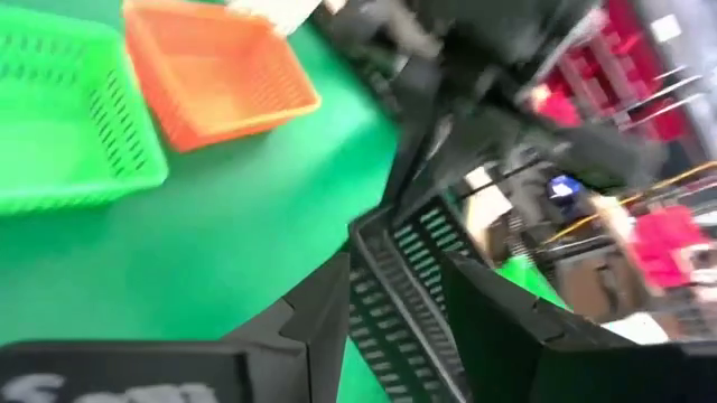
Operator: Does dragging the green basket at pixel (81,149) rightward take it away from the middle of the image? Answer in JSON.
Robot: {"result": "no"}
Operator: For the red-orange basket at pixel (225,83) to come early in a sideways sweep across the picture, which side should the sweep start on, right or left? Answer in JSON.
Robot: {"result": "left"}
